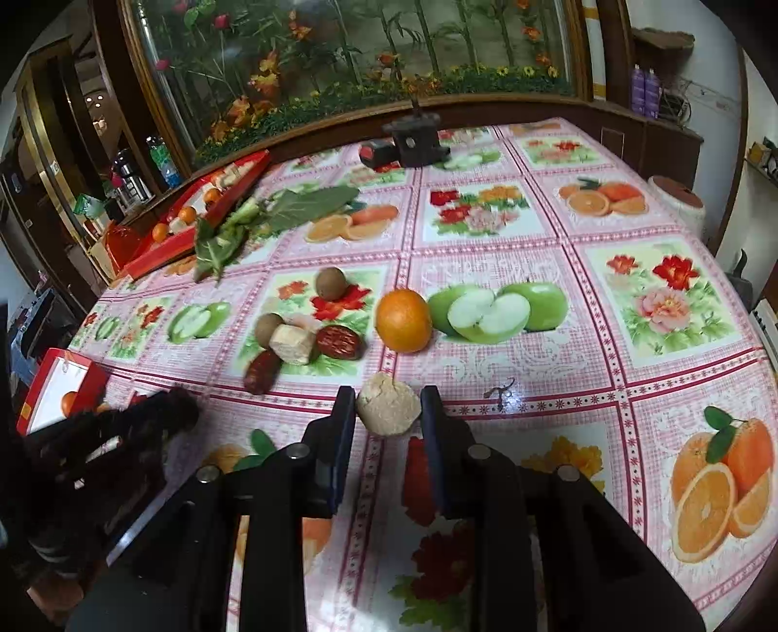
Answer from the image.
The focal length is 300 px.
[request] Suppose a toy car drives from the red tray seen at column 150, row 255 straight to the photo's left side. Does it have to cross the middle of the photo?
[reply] no
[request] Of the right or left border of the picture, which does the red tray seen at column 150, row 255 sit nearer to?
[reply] left
